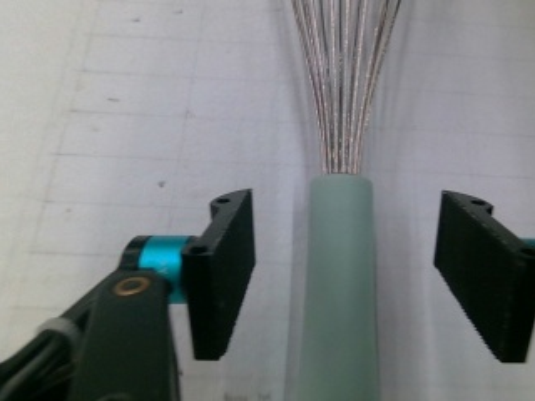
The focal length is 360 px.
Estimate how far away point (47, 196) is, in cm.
13.7
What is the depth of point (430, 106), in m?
0.159
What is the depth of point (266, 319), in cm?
12.8
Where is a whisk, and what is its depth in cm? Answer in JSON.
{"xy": [343, 25], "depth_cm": 16.3}
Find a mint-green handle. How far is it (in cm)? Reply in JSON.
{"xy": [338, 371], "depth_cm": 10.3}
